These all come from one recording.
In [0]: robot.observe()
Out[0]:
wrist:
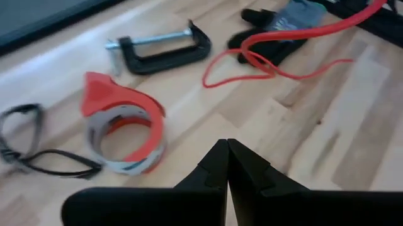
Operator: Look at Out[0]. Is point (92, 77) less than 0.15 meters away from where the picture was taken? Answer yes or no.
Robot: No
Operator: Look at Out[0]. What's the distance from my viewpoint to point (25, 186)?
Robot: 0.234 meters
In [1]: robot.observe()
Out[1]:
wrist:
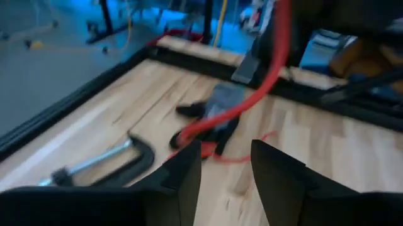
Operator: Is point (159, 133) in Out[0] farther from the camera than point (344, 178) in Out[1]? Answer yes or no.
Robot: No
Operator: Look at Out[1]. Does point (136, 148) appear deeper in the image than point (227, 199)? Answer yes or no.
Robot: Yes
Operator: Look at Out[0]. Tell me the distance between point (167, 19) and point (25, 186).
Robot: 0.354 meters
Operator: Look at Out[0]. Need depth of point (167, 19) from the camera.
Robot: 0.410 meters
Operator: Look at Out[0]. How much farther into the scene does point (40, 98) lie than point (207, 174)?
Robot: 0.228 meters
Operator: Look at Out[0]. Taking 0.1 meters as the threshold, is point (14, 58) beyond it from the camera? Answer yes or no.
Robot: Yes
